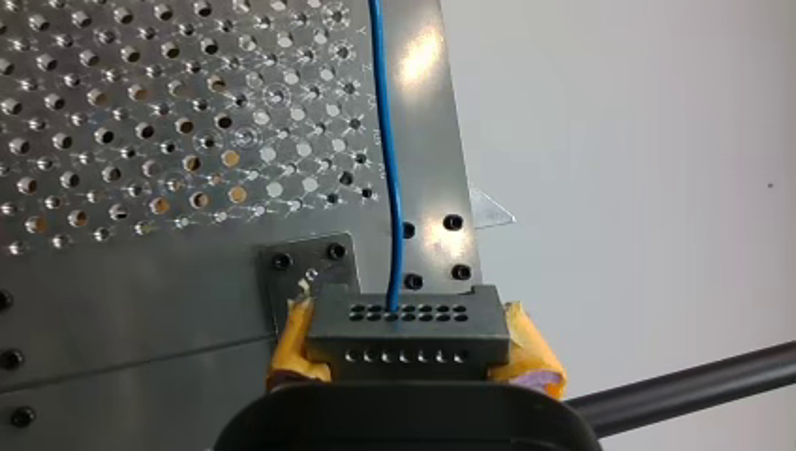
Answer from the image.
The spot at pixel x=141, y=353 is 3 centimeters above the table.
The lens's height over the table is 35 centimeters.
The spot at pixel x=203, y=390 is 3 centimeters above the table.
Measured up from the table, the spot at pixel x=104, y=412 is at 3 centimeters.
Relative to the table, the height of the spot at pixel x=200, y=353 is 3 centimeters.
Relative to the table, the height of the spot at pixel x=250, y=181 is 3 centimeters.
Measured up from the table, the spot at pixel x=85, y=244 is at 3 centimeters.
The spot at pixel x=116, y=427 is 3 centimeters above the table.
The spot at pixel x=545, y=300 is 0 centimeters above the table.
